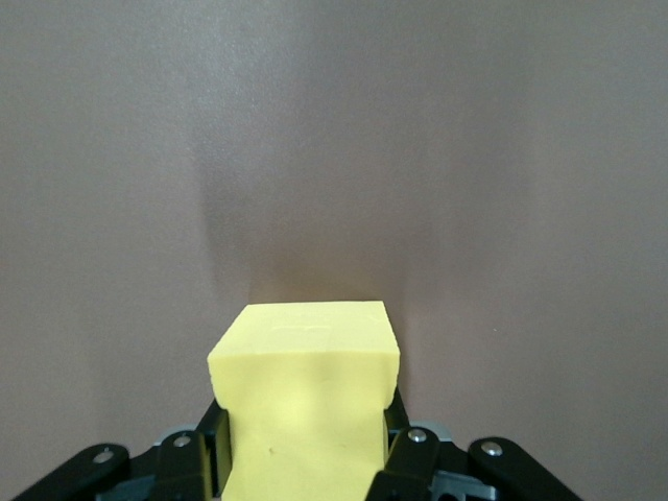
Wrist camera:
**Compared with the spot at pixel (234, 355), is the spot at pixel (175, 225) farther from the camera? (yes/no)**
yes

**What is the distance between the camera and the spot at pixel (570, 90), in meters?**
0.176 m, roughly.

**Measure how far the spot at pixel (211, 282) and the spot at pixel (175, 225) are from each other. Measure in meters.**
Around 0.030 m.

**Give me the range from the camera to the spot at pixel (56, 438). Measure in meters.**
About 0.193 m.

